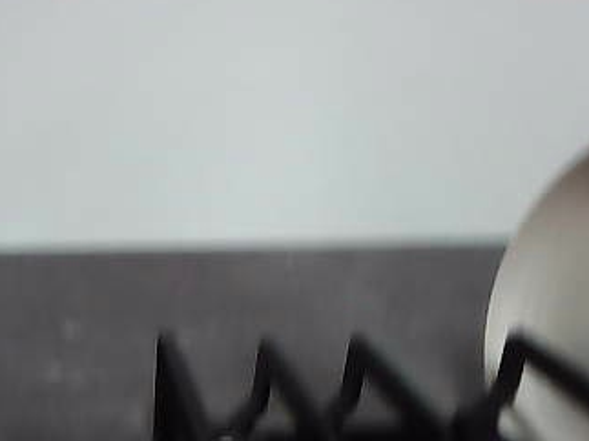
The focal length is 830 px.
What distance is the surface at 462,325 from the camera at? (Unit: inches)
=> 26.0 inches.
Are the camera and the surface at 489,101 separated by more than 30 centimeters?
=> Yes.
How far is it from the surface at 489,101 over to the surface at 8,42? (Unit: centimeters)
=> 46.6 centimeters.
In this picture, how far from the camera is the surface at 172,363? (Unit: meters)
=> 0.375 meters.
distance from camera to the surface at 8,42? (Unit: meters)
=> 0.709 meters.
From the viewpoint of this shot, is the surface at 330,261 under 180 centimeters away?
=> Yes.
